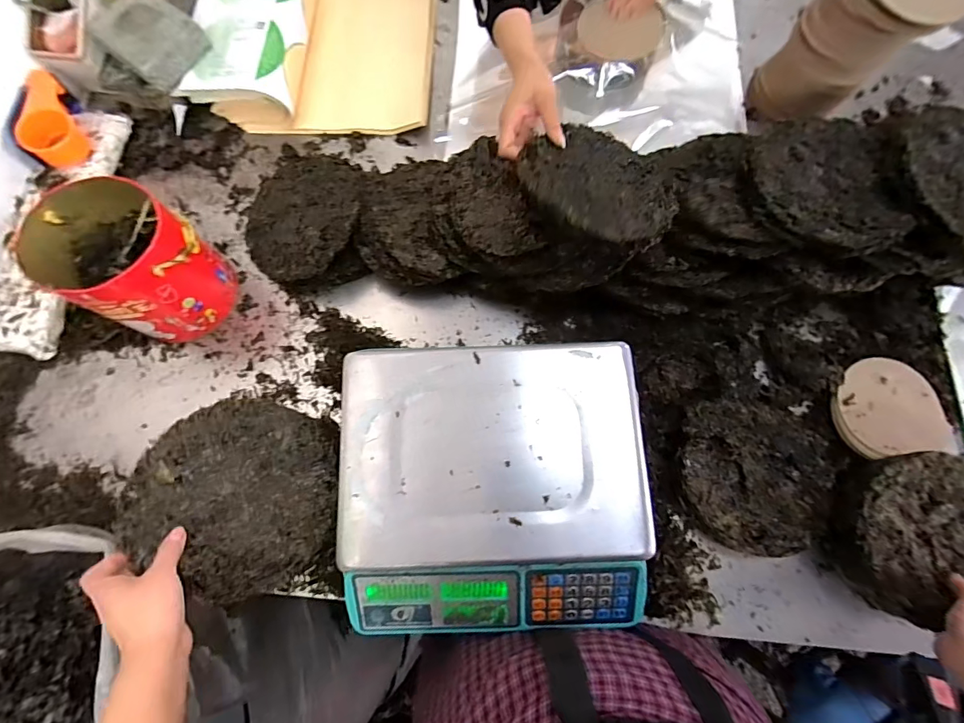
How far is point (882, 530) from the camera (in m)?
0.523
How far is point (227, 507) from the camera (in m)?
0.464
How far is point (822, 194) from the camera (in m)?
0.525
